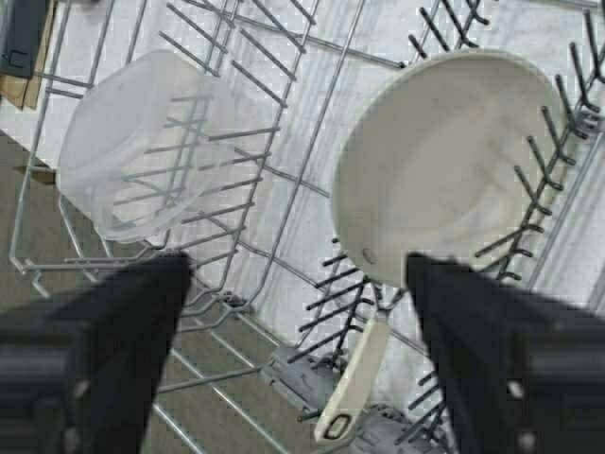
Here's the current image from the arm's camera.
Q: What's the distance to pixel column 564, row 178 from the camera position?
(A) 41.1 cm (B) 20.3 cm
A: A
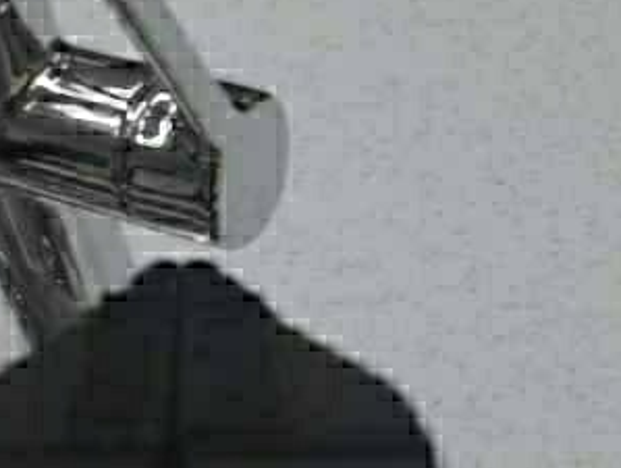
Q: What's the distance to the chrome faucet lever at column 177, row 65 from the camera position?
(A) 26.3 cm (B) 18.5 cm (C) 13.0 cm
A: A
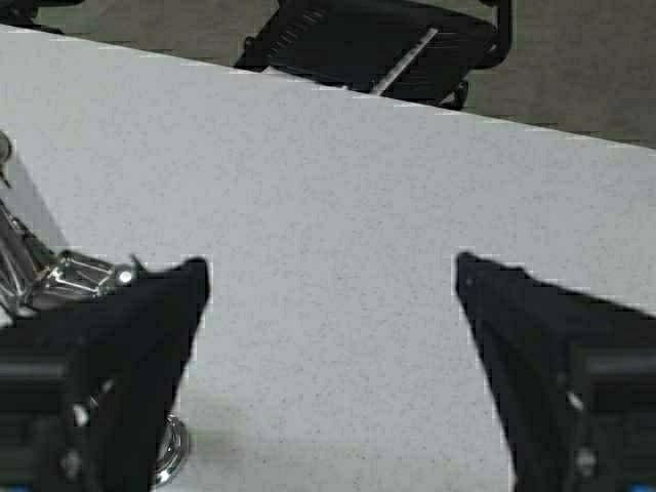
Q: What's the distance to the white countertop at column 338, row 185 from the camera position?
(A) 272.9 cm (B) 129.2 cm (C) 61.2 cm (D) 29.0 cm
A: C
